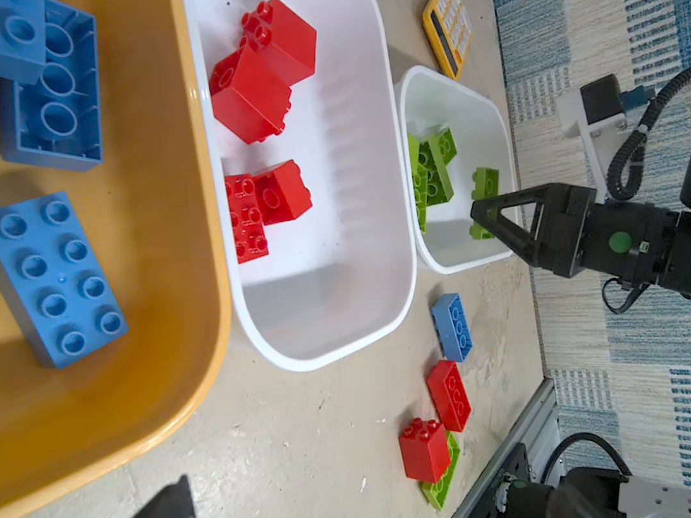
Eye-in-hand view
[request] distance from camera to pixel (42, 298)?
a. 180 millimetres b. 38 millimetres c. 82 millimetres d. 17 millimetres
[reply] a
[request] distance from camera to pixel (254, 203)?
a. 61 millimetres b. 128 millimetres c. 269 millimetres
[reply] c
[request] distance from camera to pixel (306, 359)?
a. 127 millimetres b. 70 millimetres c. 39 millimetres d. 229 millimetres
[reply] d
